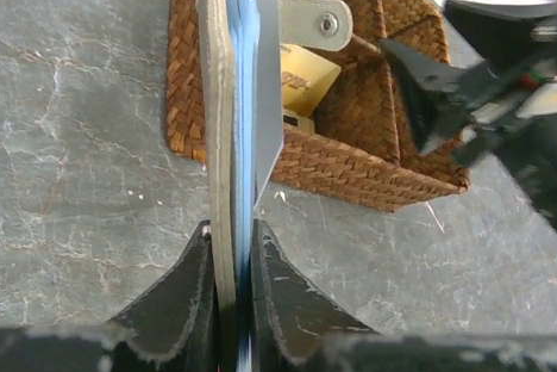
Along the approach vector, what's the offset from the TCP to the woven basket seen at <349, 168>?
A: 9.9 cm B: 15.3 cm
B

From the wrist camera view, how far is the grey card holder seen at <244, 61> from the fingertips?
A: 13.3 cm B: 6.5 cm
B

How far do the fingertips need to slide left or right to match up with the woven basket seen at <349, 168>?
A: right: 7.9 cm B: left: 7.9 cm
A

